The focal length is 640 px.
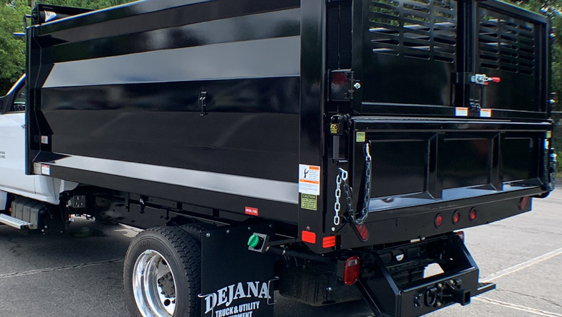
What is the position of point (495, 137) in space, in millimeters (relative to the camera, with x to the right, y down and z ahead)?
(1571, -154, 4910)

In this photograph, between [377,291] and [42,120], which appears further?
[42,120]

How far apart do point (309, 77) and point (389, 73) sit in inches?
24.1

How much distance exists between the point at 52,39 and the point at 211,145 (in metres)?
2.66

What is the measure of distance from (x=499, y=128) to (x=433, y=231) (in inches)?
44.1

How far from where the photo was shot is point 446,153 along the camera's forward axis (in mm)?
4456

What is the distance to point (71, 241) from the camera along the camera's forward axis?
819cm

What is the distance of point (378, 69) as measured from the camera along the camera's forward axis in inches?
154

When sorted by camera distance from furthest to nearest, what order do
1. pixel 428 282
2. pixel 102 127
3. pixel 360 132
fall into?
1. pixel 102 127
2. pixel 428 282
3. pixel 360 132

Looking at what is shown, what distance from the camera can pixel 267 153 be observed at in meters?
3.97

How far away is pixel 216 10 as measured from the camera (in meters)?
4.25

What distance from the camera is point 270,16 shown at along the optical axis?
3950 mm

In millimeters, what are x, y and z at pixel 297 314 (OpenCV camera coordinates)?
(136, 1341, 5544)

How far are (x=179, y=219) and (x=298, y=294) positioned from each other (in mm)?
1089

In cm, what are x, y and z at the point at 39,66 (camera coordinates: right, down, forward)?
(-244, -93, 630)

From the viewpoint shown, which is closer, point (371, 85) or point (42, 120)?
point (371, 85)

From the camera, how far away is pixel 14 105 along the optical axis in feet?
23.4

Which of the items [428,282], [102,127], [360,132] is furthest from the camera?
[102,127]

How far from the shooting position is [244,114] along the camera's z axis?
13.5ft

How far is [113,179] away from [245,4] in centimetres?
199

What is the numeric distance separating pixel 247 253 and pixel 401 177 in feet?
3.87

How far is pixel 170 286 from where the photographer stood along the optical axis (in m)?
4.72
